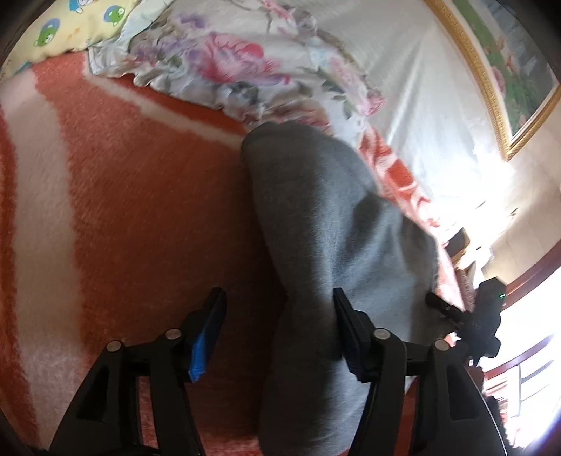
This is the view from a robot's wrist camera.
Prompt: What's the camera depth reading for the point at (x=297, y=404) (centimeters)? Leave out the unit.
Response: 7.6

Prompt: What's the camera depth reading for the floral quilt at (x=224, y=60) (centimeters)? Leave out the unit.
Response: 17.2

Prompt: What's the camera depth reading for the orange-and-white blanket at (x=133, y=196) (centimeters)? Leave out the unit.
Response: 11.0

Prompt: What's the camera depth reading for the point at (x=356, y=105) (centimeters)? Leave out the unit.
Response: 27.5

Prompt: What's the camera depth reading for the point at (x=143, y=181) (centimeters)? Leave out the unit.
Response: 11.7

